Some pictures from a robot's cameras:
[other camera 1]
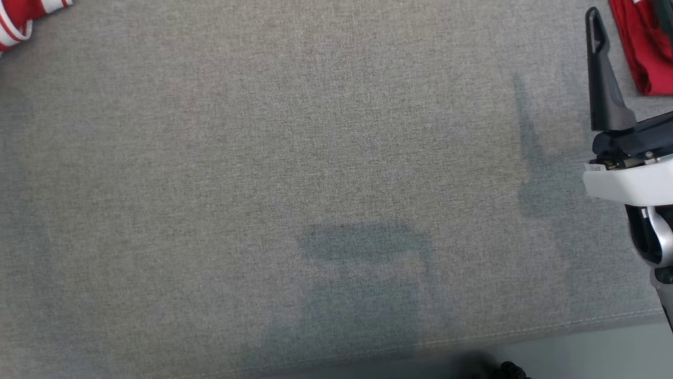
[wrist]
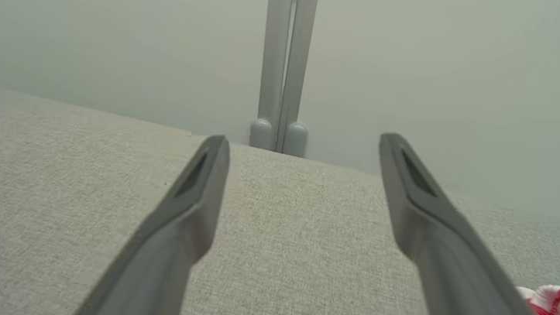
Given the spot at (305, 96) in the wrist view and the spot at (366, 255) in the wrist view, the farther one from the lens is the spot at (305, 96) in the wrist view.
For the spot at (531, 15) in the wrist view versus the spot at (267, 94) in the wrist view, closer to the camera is the spot at (531, 15) in the wrist view.
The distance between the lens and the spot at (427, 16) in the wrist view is 49.8 cm.
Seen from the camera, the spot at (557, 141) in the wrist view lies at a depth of 55.8 cm.
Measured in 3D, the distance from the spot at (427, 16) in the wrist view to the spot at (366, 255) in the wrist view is 37.5 cm.
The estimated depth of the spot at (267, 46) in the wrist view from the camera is 56.2 cm.
